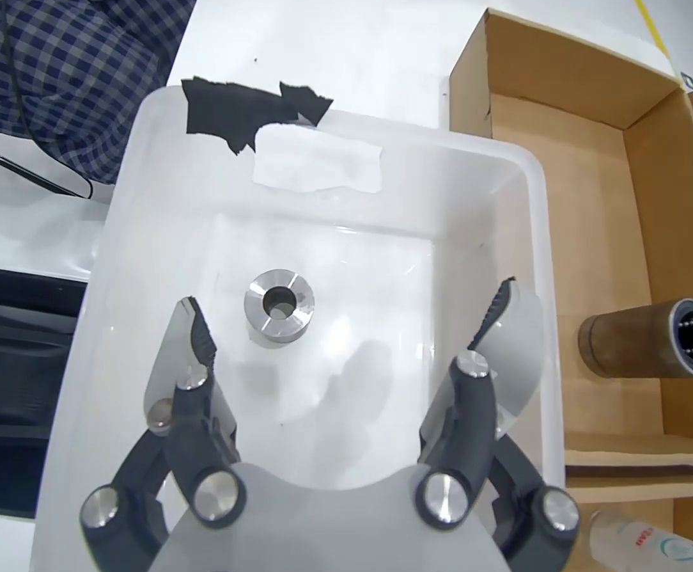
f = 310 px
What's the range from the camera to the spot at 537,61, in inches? The camera is 10.1 inches from the spot at 537,61.
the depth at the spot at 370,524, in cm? Maybe 5.4 centimetres.
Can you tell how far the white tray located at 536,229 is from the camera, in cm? Close to 14.8 centimetres.
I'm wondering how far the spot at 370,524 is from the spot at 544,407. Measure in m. That's roughly 0.110 metres.
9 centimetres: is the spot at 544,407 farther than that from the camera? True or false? True
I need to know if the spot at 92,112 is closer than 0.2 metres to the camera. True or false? False
